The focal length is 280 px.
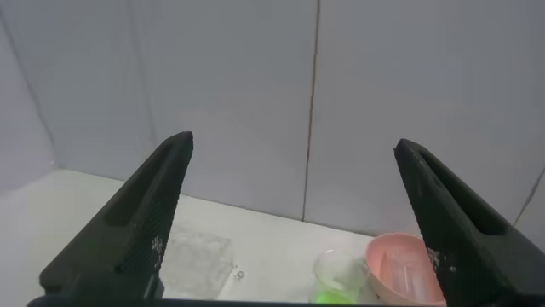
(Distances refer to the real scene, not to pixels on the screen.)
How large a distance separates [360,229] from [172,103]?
52.4 cm

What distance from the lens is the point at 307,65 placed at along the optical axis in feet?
1.658

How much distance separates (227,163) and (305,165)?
19.1cm

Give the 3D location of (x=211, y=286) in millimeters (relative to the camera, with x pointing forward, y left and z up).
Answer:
(505, 108, -239)

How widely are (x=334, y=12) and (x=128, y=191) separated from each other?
1.536ft

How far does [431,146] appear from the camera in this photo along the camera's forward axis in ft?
1.645

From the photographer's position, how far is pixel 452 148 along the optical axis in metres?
0.492

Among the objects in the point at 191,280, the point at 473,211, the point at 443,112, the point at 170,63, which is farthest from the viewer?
the point at 170,63

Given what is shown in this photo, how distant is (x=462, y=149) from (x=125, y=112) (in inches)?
29.62

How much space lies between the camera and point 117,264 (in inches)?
2.54

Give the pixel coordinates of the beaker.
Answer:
(341, 277)

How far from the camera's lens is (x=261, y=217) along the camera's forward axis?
680mm

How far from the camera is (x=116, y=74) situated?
66.0 cm

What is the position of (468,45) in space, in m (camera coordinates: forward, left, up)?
(0.417, -0.302, 0.169)

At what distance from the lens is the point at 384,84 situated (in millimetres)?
479

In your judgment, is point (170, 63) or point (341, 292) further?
point (170, 63)

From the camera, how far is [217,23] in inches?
20.61

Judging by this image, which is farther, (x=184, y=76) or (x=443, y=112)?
(x=184, y=76)
